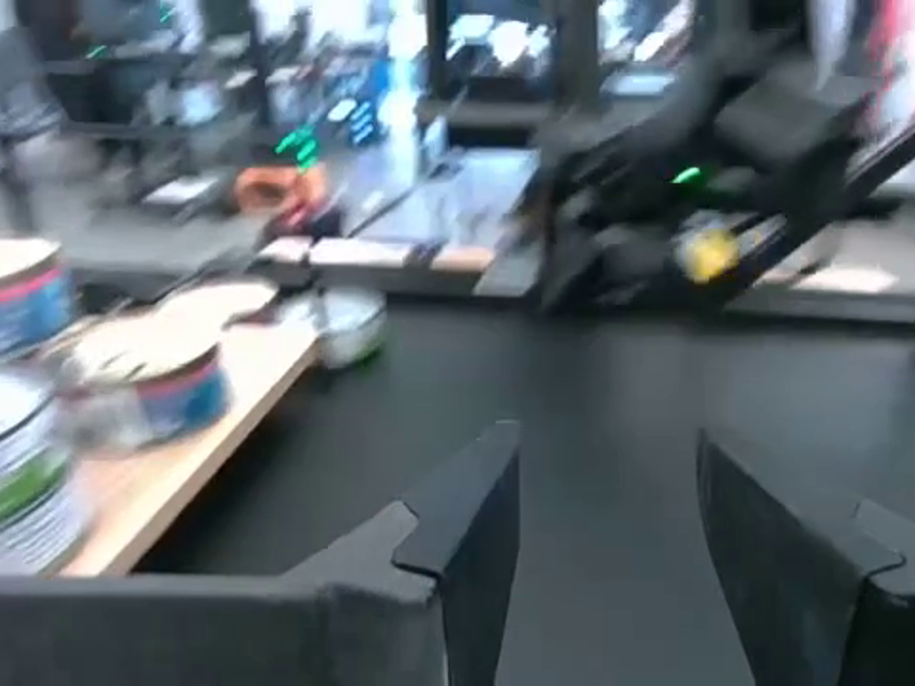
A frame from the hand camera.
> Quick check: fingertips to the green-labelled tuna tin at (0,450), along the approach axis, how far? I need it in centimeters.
Roughly 9.0 cm ahead of the tips.
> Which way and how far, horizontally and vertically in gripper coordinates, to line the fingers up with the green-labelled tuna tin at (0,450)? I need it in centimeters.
The gripper should go 19.9 cm to the left and 5.0 cm down.
